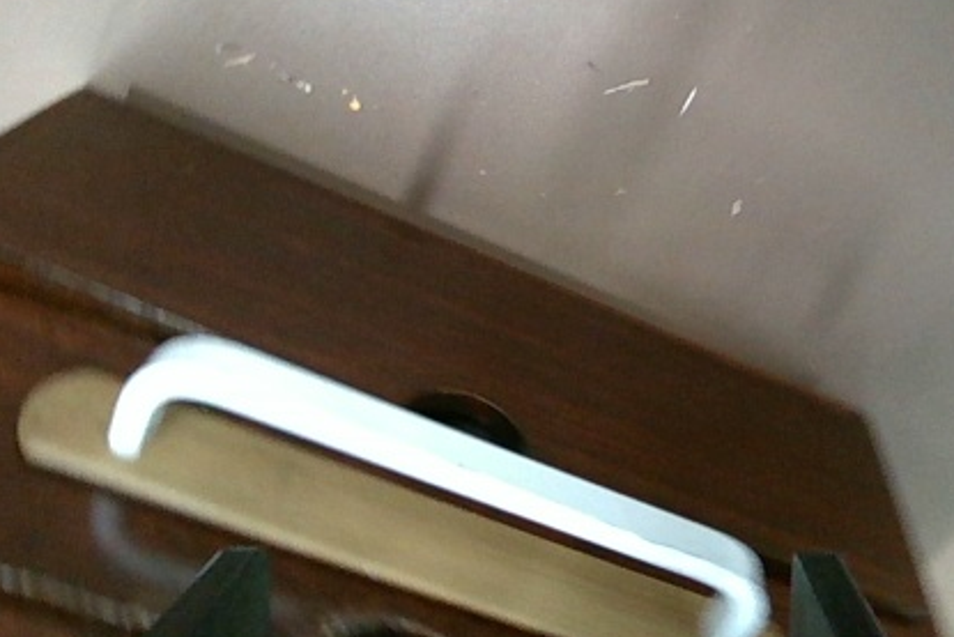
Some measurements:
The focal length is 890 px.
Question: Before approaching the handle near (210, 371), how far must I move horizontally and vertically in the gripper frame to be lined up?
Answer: Move the gripper 7.4 cm to the left and 2.9 cm up.

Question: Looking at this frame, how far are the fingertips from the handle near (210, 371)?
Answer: It's 8.8 cm.

